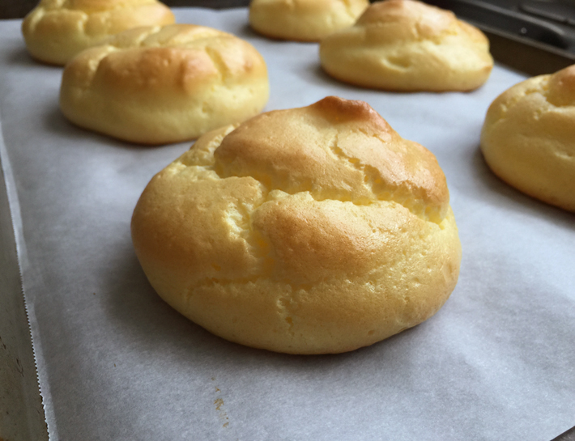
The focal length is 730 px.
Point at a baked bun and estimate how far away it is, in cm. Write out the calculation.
Location: (302, 230)
Opposite edges: (132, 232), (455, 230)
Span in the image = sqrt((455 - 132)^2 + (232 - 230)^2) = 323 px
Real span ≈ 8.2 cm
Distance from the camera = focal length * real span / span in the image = 730 * 8.2 / 323 = 18.5 cm
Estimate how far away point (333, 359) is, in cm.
18.4
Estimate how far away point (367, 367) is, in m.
0.183
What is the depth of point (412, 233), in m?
0.188
